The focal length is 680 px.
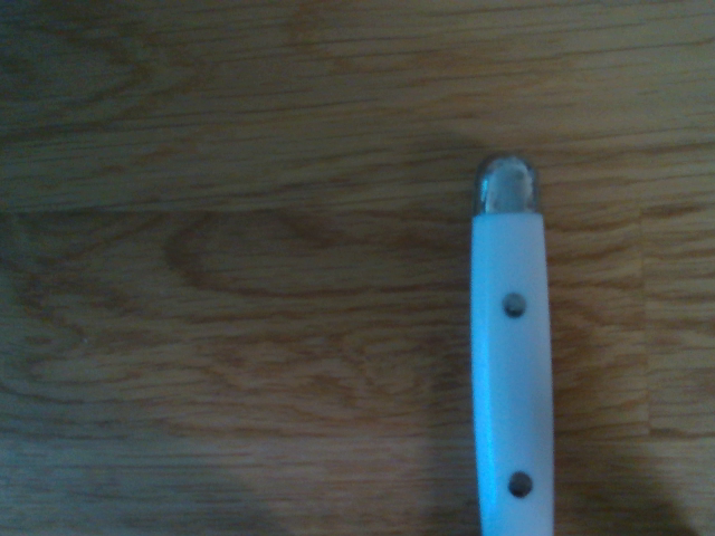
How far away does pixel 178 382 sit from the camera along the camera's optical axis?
0.507 ft

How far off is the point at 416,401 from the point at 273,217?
53 millimetres

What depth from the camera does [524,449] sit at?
13.4cm

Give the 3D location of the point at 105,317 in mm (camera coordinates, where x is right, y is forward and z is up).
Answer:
(-58, 156, -13)

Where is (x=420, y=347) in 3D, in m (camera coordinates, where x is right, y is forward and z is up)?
(0.014, 0.154, -0.020)

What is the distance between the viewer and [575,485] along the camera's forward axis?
150 millimetres

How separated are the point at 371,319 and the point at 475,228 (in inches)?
1.24

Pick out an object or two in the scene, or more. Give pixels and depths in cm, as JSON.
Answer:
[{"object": "white handle", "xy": [512, 369], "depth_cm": 13.7}]

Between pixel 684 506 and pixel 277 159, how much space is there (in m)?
0.119

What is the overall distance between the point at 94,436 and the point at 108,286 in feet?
0.111

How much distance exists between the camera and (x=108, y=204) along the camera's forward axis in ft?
0.521

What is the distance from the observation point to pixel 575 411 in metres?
0.152

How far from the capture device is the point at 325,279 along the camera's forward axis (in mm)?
156

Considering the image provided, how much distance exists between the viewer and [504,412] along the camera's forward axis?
5.33 inches

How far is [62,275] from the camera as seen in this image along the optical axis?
0.158 m
